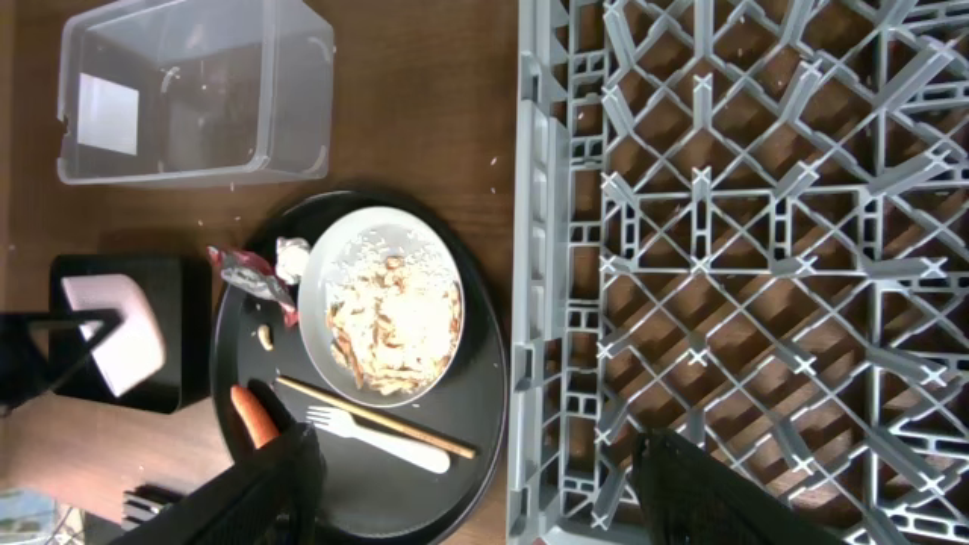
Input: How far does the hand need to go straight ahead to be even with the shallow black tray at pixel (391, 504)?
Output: approx. 26.3 cm
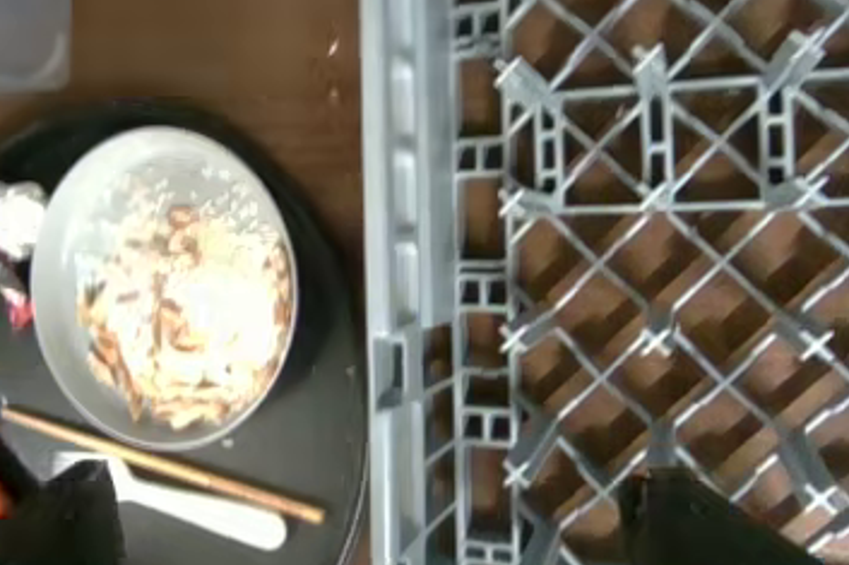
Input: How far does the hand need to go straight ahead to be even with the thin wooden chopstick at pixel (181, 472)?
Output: approx. 28.8 cm
